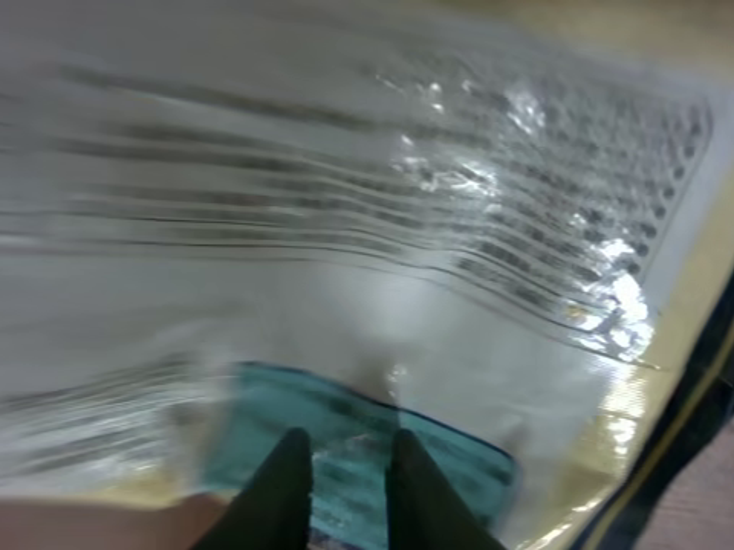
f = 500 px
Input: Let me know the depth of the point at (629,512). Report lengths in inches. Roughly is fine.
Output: 6in
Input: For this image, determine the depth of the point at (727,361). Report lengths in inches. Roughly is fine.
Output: 5in
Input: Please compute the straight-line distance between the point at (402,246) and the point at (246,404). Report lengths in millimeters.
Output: 56mm
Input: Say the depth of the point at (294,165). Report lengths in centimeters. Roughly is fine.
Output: 11cm
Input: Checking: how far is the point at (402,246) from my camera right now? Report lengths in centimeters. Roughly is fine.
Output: 11cm
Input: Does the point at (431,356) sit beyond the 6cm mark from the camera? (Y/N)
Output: Y
